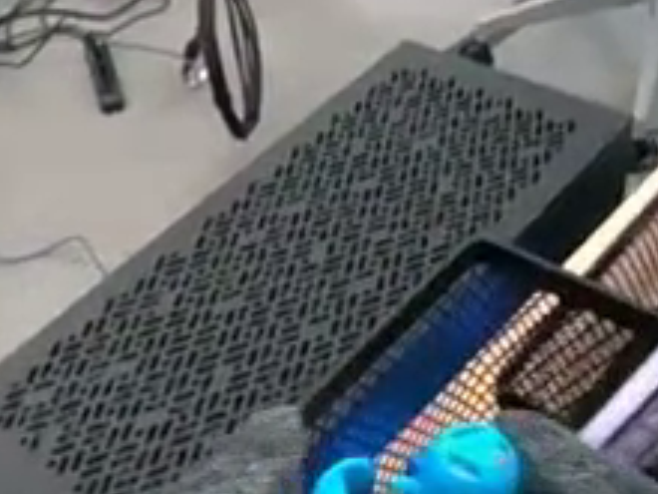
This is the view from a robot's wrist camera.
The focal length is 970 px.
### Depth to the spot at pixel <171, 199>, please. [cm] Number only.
173.8

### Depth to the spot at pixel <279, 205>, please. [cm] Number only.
80.2

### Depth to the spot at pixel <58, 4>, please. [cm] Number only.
230.4

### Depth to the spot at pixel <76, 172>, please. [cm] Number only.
182.9

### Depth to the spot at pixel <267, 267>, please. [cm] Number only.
75.0

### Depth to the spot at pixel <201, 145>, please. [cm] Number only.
184.4

